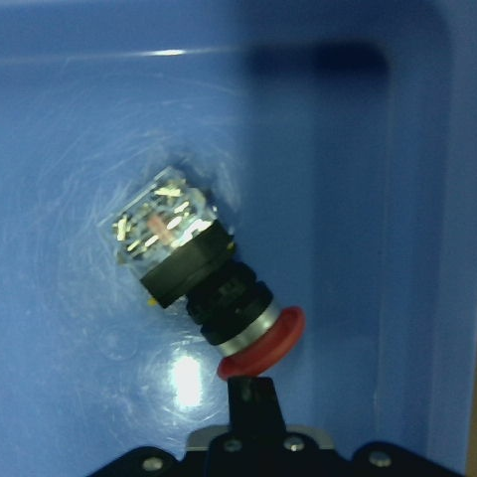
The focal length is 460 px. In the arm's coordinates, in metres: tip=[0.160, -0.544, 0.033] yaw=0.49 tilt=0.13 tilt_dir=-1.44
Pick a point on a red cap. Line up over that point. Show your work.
Red cap: pixel (269, 343)
Going straight down, the gripper lands at: (246, 353)
Error right in the image ~ 0.008 m
Error up in the image ~ 0.017 m
Image right, in the arm's axes = (cos(yaw), sin(yaw)) = (cos(0.49), sin(0.49)) = (0.882, 0.471)
Image up, in the arm's axes = (-sin(yaw), cos(yaw)) = (-0.471, 0.882)
Move = error right * image right + error up * image up = 0.008 * (0.882, 0.471) + 0.017 * (-0.471, 0.882) = (-0.001, 0.019) m
Goal = tip + move = (0.160, -0.544) + (-0.001, 0.019) = (0.159, -0.525) m
Length of the move = sqrt((-0.001)**2 + 0.019**2) = 0.019 m
Lined up before the move (within 0.02 m)? 0.019 < 0.02, so yes
